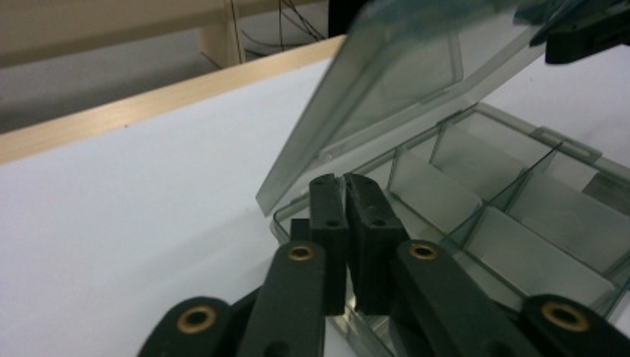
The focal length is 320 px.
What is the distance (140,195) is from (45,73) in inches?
54.10

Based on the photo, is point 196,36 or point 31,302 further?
point 196,36

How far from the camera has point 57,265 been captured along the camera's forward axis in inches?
11.04

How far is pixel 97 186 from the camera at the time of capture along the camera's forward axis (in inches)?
13.90

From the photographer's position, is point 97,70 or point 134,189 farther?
point 97,70

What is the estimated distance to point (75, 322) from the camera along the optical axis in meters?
0.232

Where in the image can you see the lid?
[387, 97]

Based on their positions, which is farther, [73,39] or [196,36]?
[196,36]

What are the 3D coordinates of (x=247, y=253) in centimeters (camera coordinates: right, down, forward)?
(-5.0, 5.5, 23.8)

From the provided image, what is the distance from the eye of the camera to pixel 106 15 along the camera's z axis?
1.139 metres

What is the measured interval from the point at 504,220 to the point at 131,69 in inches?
61.42

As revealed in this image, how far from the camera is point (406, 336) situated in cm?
6.9

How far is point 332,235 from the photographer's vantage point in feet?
0.264

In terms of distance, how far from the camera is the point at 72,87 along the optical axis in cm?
128.2

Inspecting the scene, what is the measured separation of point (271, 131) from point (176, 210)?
0.407ft

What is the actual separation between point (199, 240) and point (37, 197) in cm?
24.6

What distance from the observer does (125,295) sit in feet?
0.783

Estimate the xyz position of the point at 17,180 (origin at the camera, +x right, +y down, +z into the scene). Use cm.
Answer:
(-37.1, 0.2, 39.8)
